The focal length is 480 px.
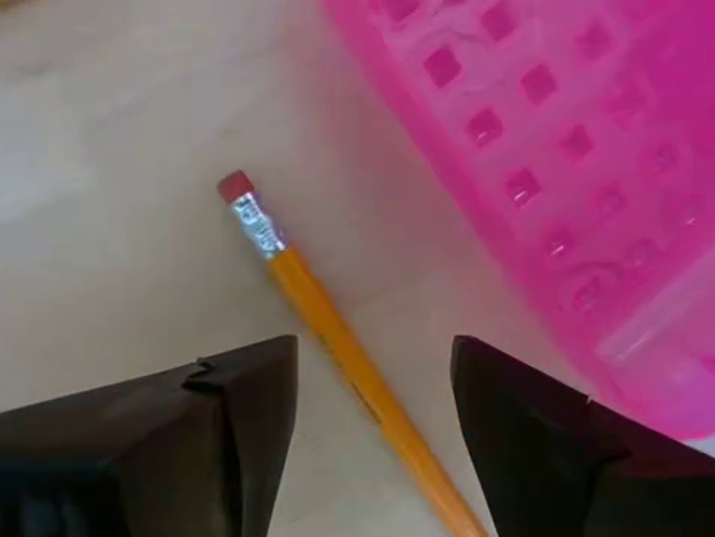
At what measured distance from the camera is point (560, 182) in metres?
0.123

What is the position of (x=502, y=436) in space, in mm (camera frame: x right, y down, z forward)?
(25, 29, 85)

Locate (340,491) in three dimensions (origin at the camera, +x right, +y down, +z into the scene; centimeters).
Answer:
(-0.4, 5.5, 11.8)

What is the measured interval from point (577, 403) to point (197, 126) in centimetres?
8.9

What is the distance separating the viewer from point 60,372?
9.8 centimetres

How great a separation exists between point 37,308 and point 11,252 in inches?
0.50

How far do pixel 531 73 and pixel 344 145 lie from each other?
1.89 inches

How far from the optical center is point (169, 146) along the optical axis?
101mm

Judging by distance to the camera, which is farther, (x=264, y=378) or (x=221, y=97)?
(x=221, y=97)

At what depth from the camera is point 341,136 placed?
111 mm

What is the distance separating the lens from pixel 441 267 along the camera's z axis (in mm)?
120

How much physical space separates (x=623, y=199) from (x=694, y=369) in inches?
1.92

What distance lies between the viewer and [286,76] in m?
0.106

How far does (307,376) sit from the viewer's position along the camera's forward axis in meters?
0.113

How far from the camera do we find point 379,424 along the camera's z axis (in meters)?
0.119

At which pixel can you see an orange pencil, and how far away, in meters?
(341, 351), 0.112 meters

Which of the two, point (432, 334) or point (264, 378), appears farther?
point (432, 334)

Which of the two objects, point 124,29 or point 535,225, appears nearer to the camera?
point 124,29
